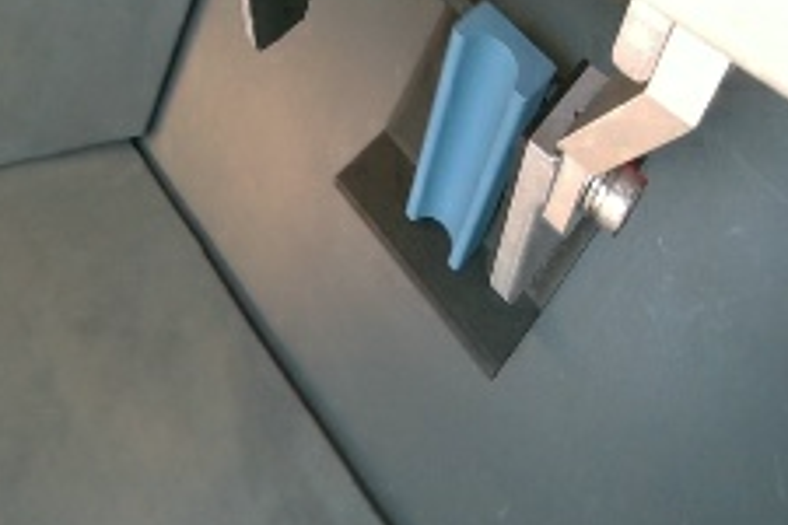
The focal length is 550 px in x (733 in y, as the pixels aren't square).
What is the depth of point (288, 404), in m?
0.38
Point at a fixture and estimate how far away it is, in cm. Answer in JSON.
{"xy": [422, 211], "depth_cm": 29.8}
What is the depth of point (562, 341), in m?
0.29
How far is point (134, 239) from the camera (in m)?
0.42
